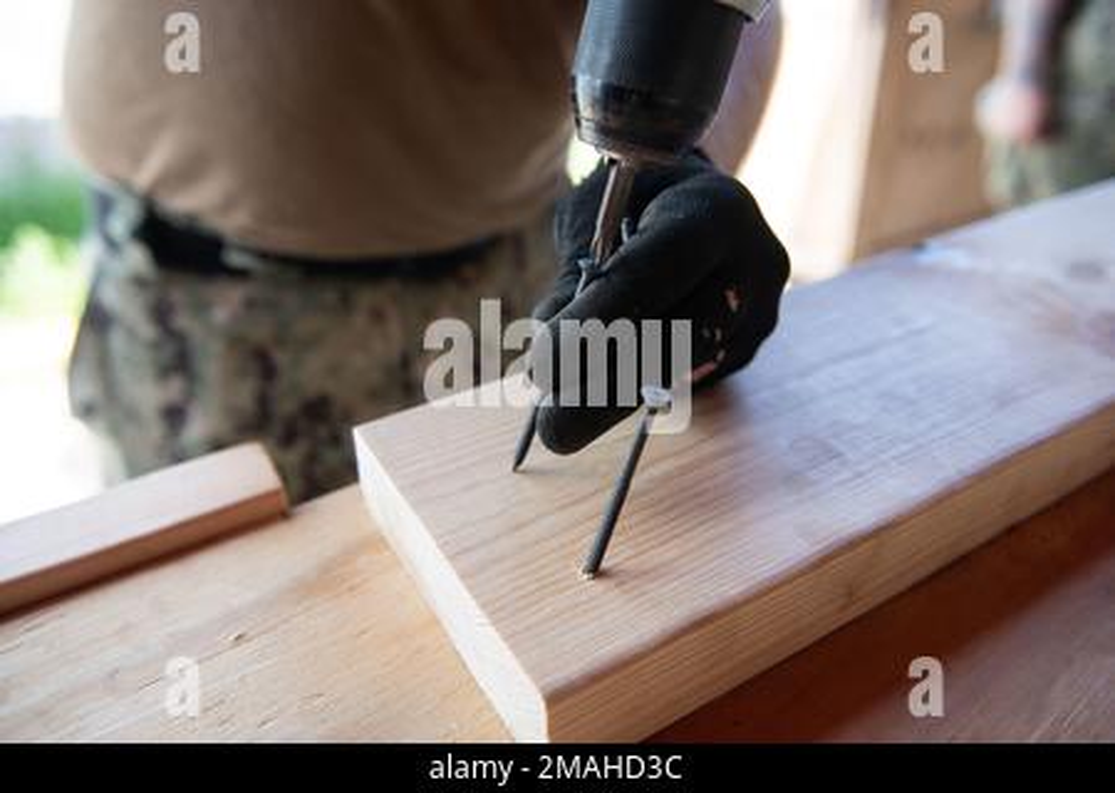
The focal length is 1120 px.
The 3D distance between the black belt at 253,261 and the black work glove at 662,281 comes to 41.5 centimeters.
In camera coordinates, the camouflage trousers at 268,350 has a depth of 87.1 centimeters.
The spot at pixel 219,474 is at a depth of 63.1 centimeters.
Of the black belt at 253,261 and the spot at pixel 1064,643, the shallower in depth is the spot at pixel 1064,643.
